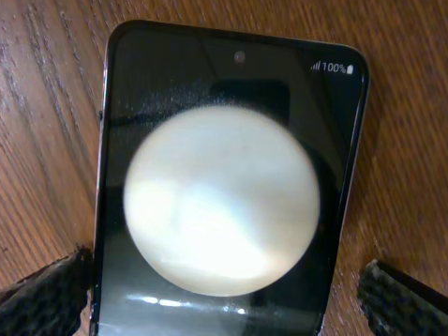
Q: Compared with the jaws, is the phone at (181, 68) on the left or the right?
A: I'm going with left.
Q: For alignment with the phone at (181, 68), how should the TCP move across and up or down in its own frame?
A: Go 13 millimetres left and 60 millimetres up.
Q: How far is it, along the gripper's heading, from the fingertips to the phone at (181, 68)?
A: Around 15 millimetres forward.
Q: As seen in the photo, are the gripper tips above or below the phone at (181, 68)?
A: The gripper tips appear below the phone at (181, 68) in the photo.
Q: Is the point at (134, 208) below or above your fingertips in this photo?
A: The point at (134, 208) appears above the fingertips in the photo.
